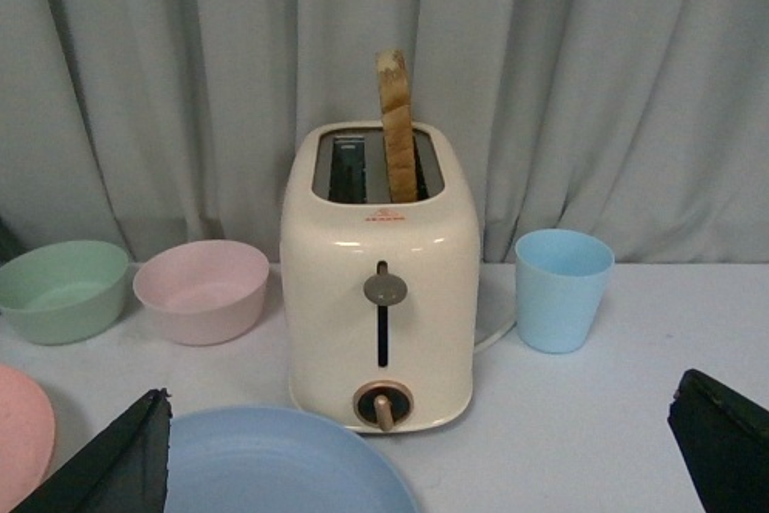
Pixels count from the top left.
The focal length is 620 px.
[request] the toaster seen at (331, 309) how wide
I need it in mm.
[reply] About 123 mm, judging by the image.
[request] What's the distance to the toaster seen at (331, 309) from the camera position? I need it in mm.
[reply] I'd estimate 376 mm.
